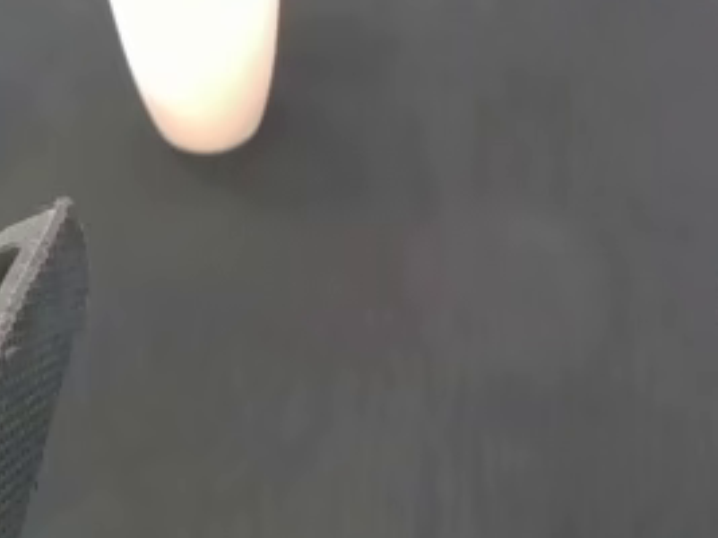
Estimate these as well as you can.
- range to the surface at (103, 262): 0.39 meters
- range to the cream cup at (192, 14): 0.36 meters
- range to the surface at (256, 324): 0.37 meters
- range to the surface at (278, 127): 0.45 meters
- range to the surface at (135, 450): 0.33 meters
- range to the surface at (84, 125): 0.45 meters
